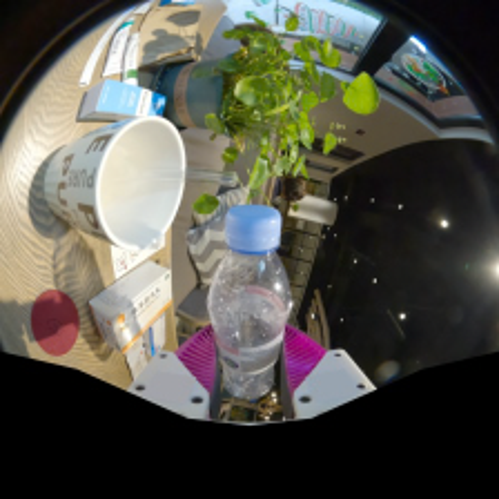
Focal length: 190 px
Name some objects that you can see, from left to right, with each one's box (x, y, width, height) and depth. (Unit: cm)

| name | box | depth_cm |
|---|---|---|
| cardboard box | [89, 261, 83, 93] | 20.9 |
| gray patterned pillow | [187, 187, 60, 98] | 102.8 |

